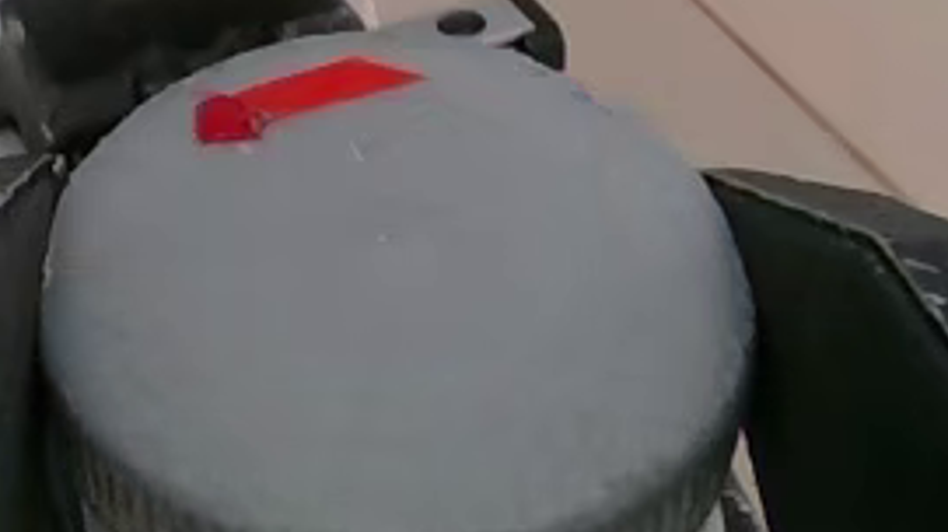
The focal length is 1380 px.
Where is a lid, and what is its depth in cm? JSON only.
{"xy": [386, 306], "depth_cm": 8.7}
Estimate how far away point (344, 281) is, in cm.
8.8
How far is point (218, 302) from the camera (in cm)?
8.7
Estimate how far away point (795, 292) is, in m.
0.083
